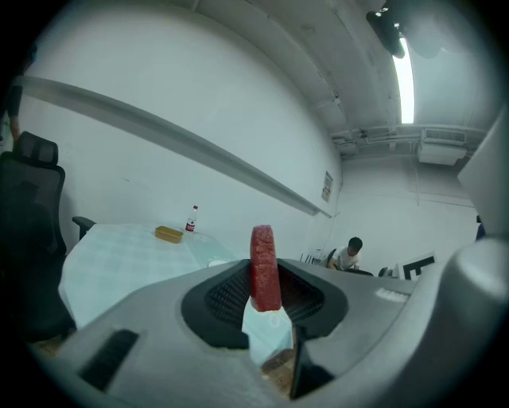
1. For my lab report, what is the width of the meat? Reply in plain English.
Roughly 0.022 m.
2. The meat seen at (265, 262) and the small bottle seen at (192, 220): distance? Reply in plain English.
Just about 0.889 m.
